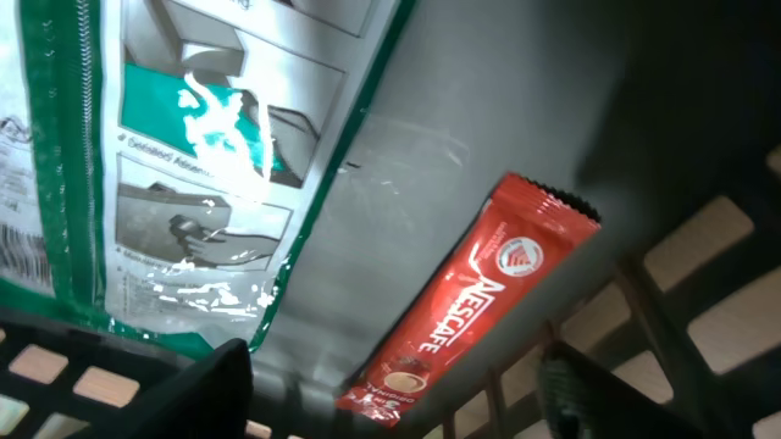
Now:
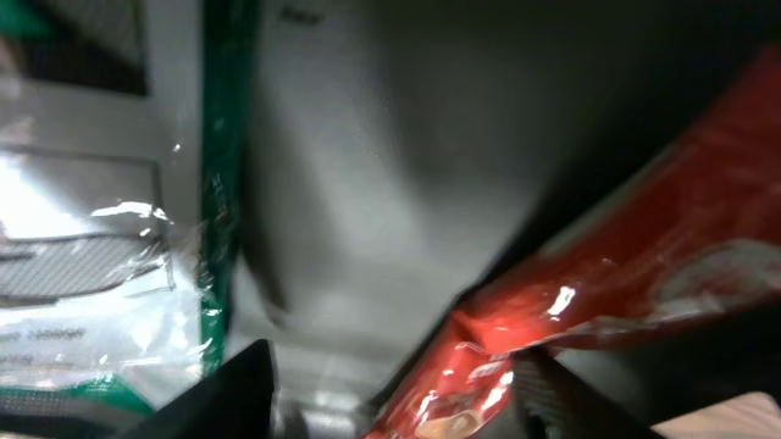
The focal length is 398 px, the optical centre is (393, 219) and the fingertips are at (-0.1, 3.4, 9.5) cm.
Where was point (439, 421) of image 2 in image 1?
[400, 374]
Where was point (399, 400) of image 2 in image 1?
[375, 362]
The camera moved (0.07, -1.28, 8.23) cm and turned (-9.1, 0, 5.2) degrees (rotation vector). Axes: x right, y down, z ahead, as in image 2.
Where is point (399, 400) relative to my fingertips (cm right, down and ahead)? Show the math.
Same point in image 1: (375, 362)
Lens distortion: small
With the camera's turn undone = (375, 362) rotated by (9.1, 0, -5.2) degrees = (385, 295)
Shift in y = 295 - 400 = -105 px
Pixels from centre = 295 - 219 = 76 px
Depth = (focal length * move down - pixels from centre * move ahead) / shift = (398 * (-1.28) - 76 * 8.23) / (-105) = (-509.44 - 625.48) / (-105) = -1134.92 / (-105) = 10.8 cm
Right of the camera = (x - centre x) * depth / focal length = (399 - 393) * 10.8 / 398 = 0.2 cm
Down from the camera = (y - centre y) * depth / focal length = (400 - 219) * 10.8 / 398 = 4.9 cm
Offset = (right, down, depth) - fingertips = (0.2, 4.9, 10.8) - (-0.1, 3.4, 9.5) = (0.3, 1.5, 1.3) cm
Is that point where the fingertips would close? no
